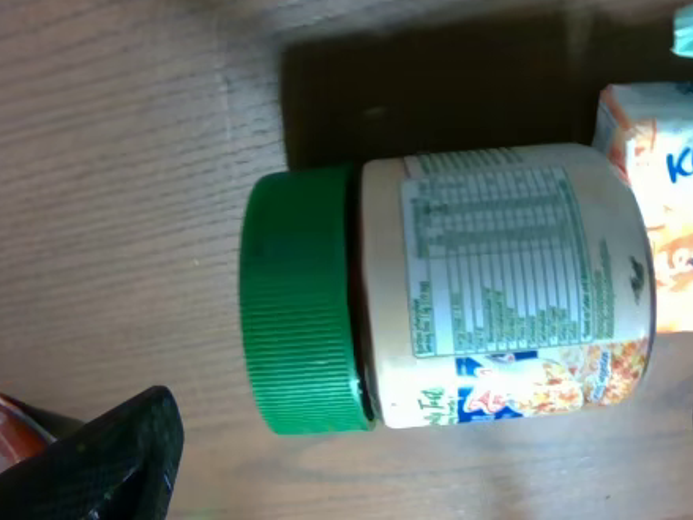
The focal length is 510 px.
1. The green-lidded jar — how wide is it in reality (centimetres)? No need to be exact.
8 centimetres.
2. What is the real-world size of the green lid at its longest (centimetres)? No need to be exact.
6 centimetres.
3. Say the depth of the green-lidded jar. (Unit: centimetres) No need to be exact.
10 centimetres.
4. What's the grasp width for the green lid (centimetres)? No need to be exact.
2 centimetres.
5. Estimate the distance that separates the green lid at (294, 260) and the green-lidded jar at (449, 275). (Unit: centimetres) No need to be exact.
3 centimetres.
